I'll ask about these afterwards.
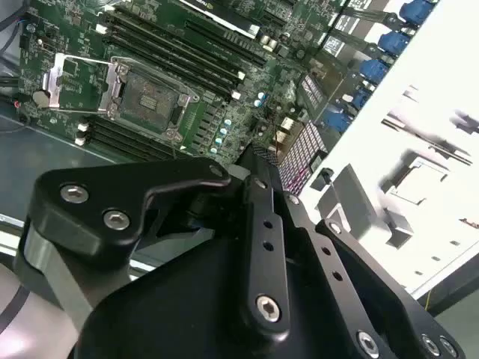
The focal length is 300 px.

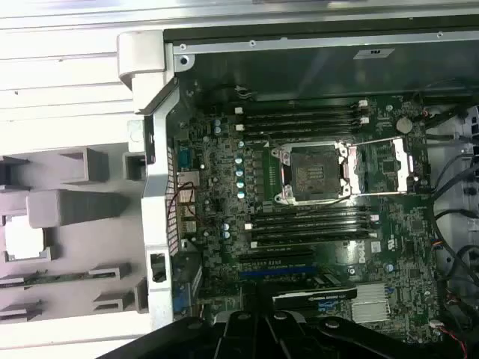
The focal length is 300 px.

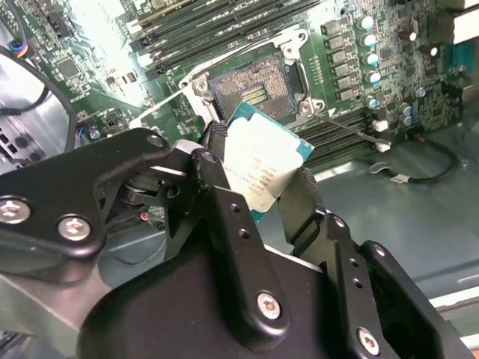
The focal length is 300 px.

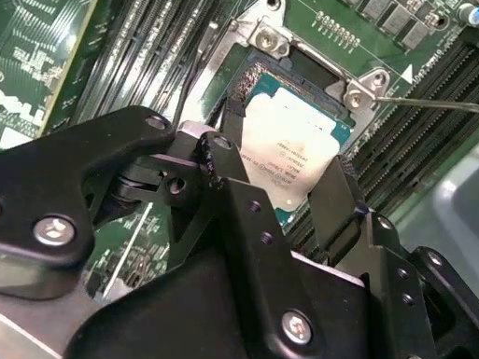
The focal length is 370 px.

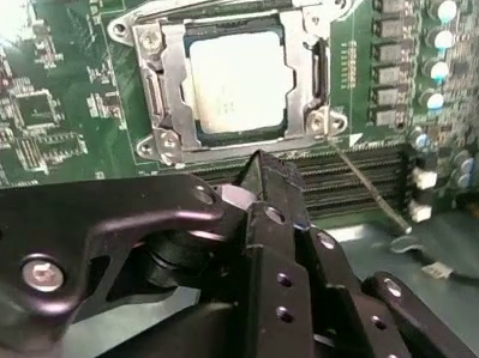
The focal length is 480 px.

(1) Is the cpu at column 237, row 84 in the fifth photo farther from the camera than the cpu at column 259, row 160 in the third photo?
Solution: yes
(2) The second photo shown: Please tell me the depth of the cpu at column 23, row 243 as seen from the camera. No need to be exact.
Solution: 14 in
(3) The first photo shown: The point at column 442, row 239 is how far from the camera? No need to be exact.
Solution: 18 in
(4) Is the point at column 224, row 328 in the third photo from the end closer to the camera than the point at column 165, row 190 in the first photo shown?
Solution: yes
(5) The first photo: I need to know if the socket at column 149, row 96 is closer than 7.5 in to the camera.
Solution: no
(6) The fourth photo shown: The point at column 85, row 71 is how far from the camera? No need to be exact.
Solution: 6 in
